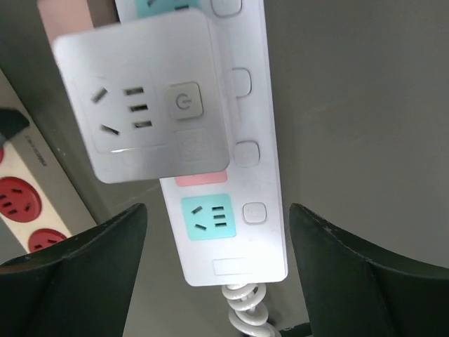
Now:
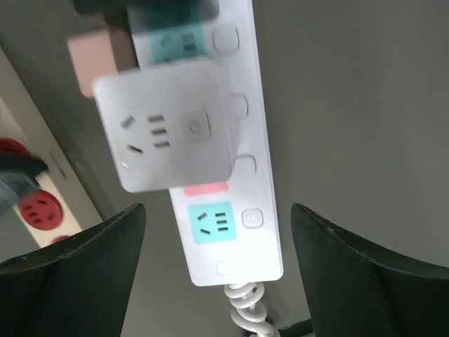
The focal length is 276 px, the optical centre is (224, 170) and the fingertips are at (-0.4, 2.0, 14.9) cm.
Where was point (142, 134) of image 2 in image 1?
[118, 111]
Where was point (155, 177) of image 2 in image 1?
[135, 166]
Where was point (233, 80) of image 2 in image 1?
[234, 50]
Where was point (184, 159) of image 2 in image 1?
[171, 142]
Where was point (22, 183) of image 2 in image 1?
out of view
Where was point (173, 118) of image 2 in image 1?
[156, 90]
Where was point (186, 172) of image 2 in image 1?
[174, 159]
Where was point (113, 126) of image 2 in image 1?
[81, 101]
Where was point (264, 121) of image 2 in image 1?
[271, 100]
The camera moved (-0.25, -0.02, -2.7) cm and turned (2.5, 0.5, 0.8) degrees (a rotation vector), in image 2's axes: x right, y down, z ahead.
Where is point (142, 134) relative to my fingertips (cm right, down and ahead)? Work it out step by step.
Same point in image 1: (118, 111)
Lens distortion: small
Without the rotation = (118, 111) rotated by (-2.5, -0.5, -0.8) degrees = (115, 125)
Parallax in x = 115 - 142 = -27 px
Pixels from centre = 115 - 224 = -109 px
Depth = (focal length · move right - pixels from centre · move ahead) / parallax = (276 · (-0.25) - (-109) · (-2.7)) / (-27) = (-69 - 294.3) / (-27) = -363.3 / (-27) = 13.5 cm
Right of the camera = (x - centre x) · depth / focal length = (142 - 224) · 13.5 / 276 = -4.0 cm
Down from the camera = (y - centre y) · depth / focal length = (134 - 170) · 13.5 / 276 = -1.8 cm
Offset = (right, down, depth) - fingertips = (-4.0, -1.8, 13.5) - (-0.4, 2.0, 14.9) = (-3.6, -3.8, -1.4) cm
If I closed now, would that point be between the fingertips? no
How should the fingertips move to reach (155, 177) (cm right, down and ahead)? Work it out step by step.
Same point in image 1: (135, 166)
Lens distortion: small
Without the rotation = (135, 166) rotated by (-2.5, -0.5, -0.8) degrees = (132, 179)
Parallax in x = 132 - 155 = -23 px
Pixels from centre = 132 - 224 = -92 px
Depth = (focal length · move right - pixels from centre · move ahead) / parallax = (276 · (-0.25) - (-92) · (-2.7)) / (-23) = (-69 - 248.4) / (-23) = -317.4 / (-23) = 13.8 cm
Right of the camera = (x - centre x) · depth / focal length = (155 - 224) · 13.8 / 276 = -3.5 cm
Down from the camera = (y - centre y) · depth / focal length = (177 - 170) · 13.8 / 276 = 0.4 cm
Offset = (right, down, depth) - fingertips = (-3.5, 0.4, 13.8) - (-0.4, 2.0, 14.9) = (-3.1, -1.6, -1.1) cm
If I closed now, would that point be between the fingertips? no
